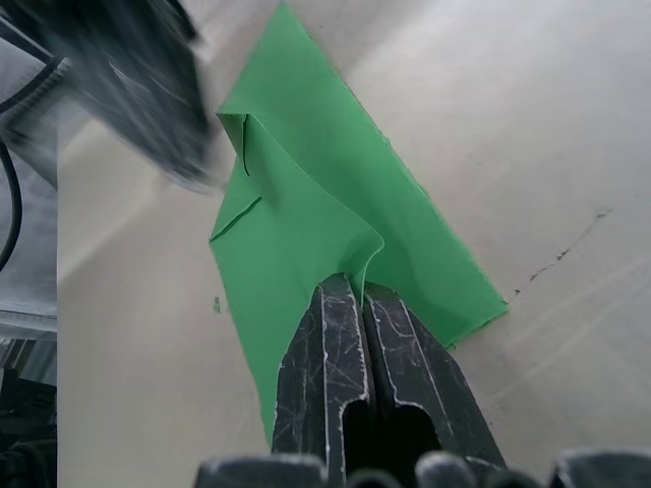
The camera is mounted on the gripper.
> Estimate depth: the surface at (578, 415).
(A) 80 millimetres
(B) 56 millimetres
A
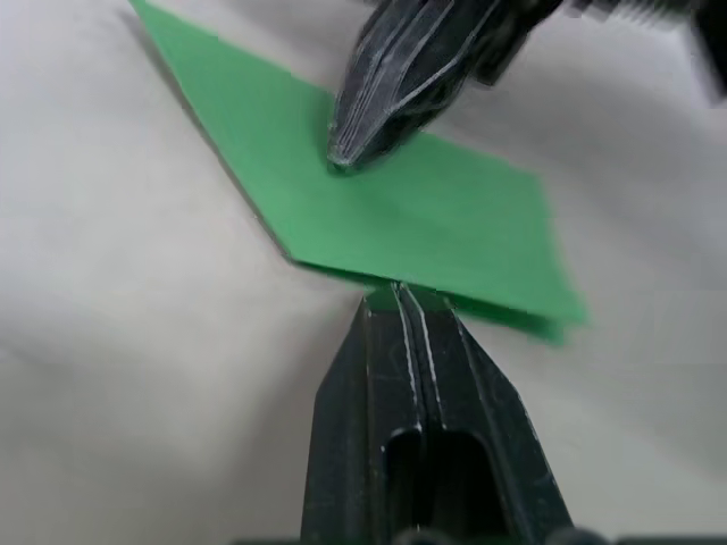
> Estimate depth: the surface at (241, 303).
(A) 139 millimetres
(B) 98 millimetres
B
